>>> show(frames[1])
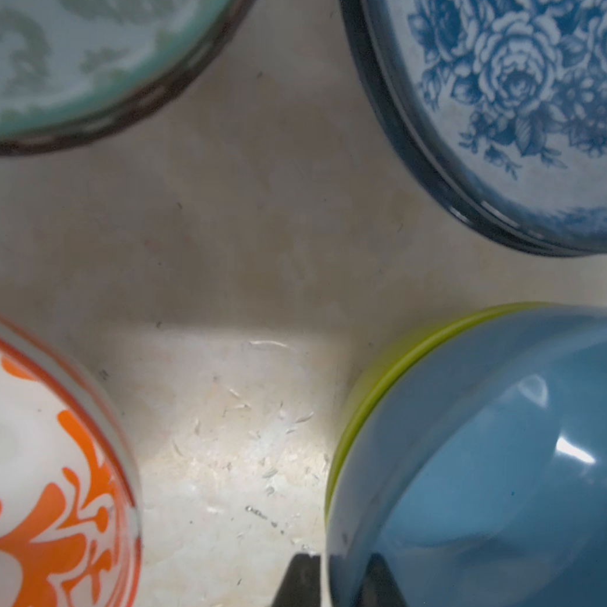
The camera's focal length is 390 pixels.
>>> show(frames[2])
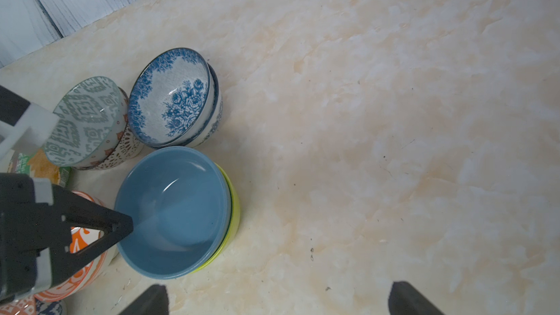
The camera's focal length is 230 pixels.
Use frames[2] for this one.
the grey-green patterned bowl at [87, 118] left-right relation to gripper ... left
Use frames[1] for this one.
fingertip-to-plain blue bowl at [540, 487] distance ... 0.086 m
